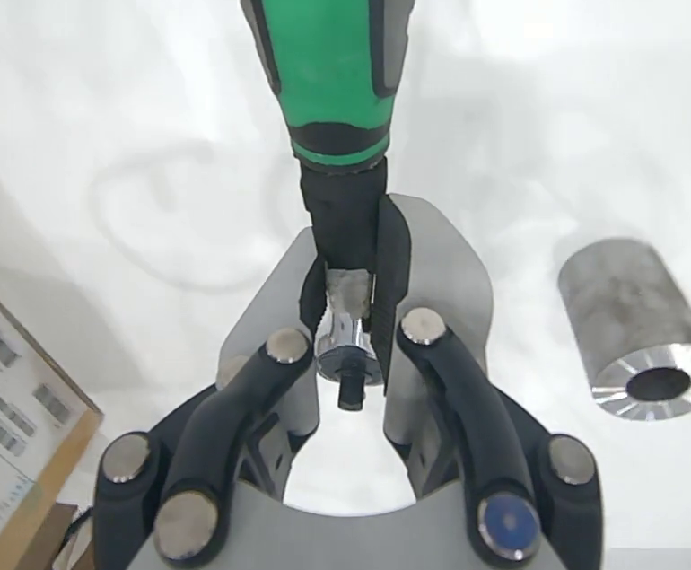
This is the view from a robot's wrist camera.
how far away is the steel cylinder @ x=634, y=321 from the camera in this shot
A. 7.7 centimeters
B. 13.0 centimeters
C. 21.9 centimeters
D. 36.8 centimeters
B
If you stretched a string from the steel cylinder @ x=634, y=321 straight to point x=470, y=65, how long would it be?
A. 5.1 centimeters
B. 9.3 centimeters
B
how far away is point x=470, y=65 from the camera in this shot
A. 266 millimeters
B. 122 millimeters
B
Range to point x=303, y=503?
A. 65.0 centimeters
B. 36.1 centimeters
B
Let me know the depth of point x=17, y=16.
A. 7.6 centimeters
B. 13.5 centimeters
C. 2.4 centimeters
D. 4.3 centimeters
B
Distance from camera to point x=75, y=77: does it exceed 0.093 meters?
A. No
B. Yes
B
